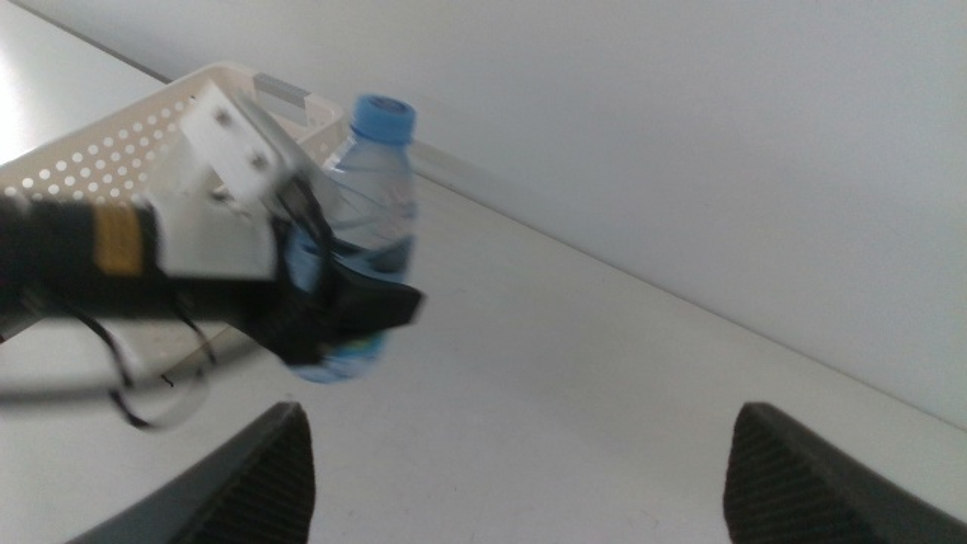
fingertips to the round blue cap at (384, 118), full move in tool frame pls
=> Left 56 mm, up 27 mm and forward 247 mm.
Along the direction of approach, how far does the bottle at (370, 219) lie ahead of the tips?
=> 223 mm.
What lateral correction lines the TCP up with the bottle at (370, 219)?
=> Left 62 mm.
